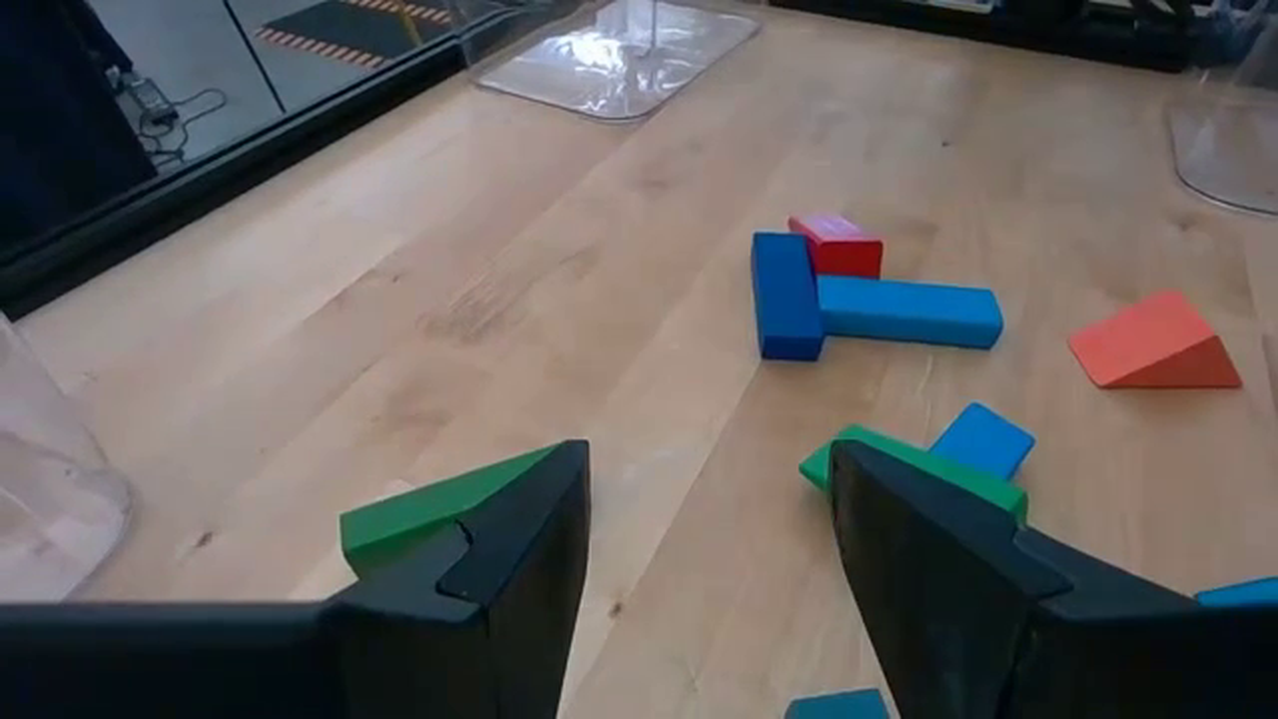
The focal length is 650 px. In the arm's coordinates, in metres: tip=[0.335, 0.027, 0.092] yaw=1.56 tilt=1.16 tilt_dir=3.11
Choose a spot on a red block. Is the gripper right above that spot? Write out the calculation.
Red block: at (839, 246)
Where the gripper would land: (664, 697)
Offset right in the image ~ 0.080 m
Offset up in the image ~ 0.178 m
Image right, in the arm's axes = (cos(yaw), sin(yaw)) = (cos(1.56), sin(1.56)) = (0.011, 1.000)
Image up, in the arm's axes = (-sin(yaw), cos(yaw)) = (-1.000, 0.011)
Move = offset right * image right + offset up * image up = 0.080 * (0.011, 1.000) + 0.178 * (-1.000, 0.011) = (-0.177, 0.082) m
Target = tip + move = (0.335, 0.027) + (-0.177, 0.082) = (0.158, 0.109) m
Length of the move = sqrt((-0.177)**2 + 0.082**2) = 0.195 m
Lined up (within 0.02 m)? 0.195 >= 0.02, so no
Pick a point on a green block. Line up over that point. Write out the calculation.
Green block: at (422, 518)
Where the gripper would land: (664, 697)
Offset right in the image ~ -0.072 m
Offset up in the image ~ 0.041 m
Image right, in the arm's axes = (cos(yaw), sin(yaw)) = (cos(1.56), sin(1.56)) = (0.011, 1.000)
Image up, in the arm's axes = (-sin(yaw), cos(yaw)) = (-1.000, 0.011)
Move = offset right * image right + offset up * image up = -0.072 * (0.011, 1.000) + 0.041 * (-1.000, 0.011) = (-0.042, -0.072) m
Target = tip + move = (0.335, 0.027) + (-0.042, -0.072) = (0.293, -0.045) m
Length of the move = sqrt((-0.042)**2 + (-0.072)**2) = 0.083 m
Lined up to begin with (within 0.02 m)? 0.083 >= 0.02, so no
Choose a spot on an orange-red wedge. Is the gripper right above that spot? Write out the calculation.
Orange-red wedge: at (1157, 346)
Where the gripper would land: (664, 697)
Offset right in the image ~ 0.194 m
Offset up in the image ~ 0.120 m
Image right, in the arm's axes = (cos(yaw), sin(yaw)) = (cos(1.56), sin(1.56)) = (0.011, 1.000)
Image up, in the arm's axes = (-sin(yaw), cos(yaw)) = (-1.000, 0.011)
Move = offset right * image right + offset up * image up = 0.194 * (0.011, 1.000) + 0.120 * (-1.000, 0.011) = (-0.118, 0.195) m
Target = tip + move = (0.335, 0.027) + (-0.118, 0.195) = (0.217, 0.222) m
Length of the move = sqrt((-0.118)**2 + 0.195**2) = 0.228 m
Lined up (within 0.02 m)? 0.228 >= 0.02, so no
